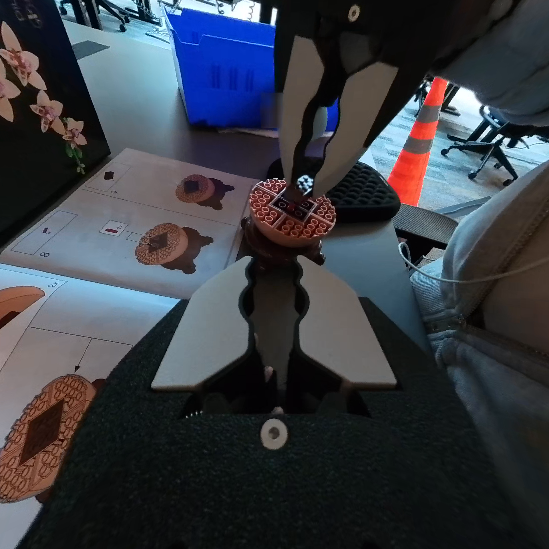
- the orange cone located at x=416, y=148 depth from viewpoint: 1.080 m
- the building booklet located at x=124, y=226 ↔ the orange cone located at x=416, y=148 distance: 1.297 m
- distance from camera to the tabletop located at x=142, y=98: 0.387 m
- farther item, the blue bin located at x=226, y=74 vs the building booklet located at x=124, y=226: the blue bin
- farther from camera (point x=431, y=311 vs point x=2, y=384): point x=431, y=311
